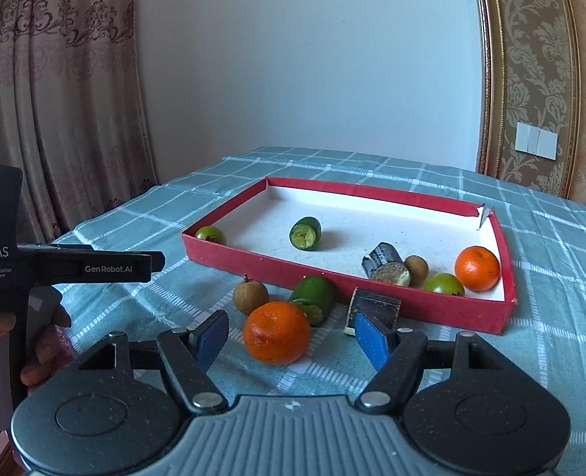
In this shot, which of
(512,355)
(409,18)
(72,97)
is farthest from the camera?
(72,97)

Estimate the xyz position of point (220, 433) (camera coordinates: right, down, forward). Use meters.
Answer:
(-0.014, 0.037, 0.044)

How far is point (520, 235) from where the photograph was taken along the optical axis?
30.8 cm

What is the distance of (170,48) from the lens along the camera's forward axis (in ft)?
2.787

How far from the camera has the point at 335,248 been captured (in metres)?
0.301

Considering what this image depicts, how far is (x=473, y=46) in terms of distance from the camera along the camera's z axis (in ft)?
1.924

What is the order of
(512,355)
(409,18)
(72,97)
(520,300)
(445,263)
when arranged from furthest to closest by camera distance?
(72,97)
(409,18)
(445,263)
(520,300)
(512,355)

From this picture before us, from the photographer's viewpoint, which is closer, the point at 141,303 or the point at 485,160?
the point at 141,303

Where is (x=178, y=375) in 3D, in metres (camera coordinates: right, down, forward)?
(-0.029, 0.035, 0.062)

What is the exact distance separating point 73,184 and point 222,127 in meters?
0.561

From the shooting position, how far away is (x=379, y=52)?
27.85 inches

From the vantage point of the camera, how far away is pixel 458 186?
47.5cm

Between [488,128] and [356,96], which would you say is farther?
[356,96]

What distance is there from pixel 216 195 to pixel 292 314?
33.9cm

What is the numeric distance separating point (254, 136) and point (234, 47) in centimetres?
34.2

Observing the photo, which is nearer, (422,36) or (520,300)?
(520,300)

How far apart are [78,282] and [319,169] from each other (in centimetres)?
49.8

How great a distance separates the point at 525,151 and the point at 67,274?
3.371 ft

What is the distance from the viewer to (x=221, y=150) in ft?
3.316

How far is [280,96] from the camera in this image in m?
0.863

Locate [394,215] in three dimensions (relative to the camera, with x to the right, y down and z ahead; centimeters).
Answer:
(13.3, -3.0, 35.8)

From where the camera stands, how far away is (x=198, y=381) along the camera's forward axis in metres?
0.060

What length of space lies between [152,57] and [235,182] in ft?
2.765
